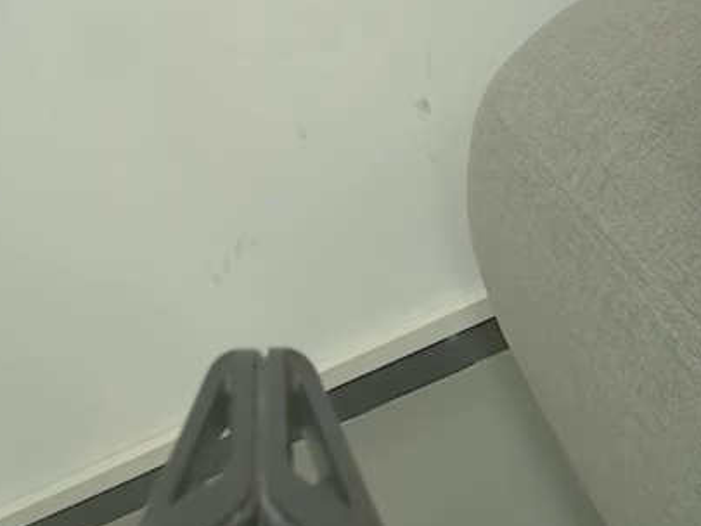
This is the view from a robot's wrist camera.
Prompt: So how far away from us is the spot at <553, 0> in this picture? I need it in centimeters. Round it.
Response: approximately 61 centimeters

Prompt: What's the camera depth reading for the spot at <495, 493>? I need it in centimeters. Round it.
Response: approximately 65 centimeters

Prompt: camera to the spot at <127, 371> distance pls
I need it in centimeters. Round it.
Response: approximately 72 centimeters

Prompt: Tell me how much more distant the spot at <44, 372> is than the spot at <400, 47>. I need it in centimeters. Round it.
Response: approximately 10 centimeters

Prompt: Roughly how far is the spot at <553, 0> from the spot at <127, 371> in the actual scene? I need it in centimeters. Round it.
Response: approximately 44 centimeters

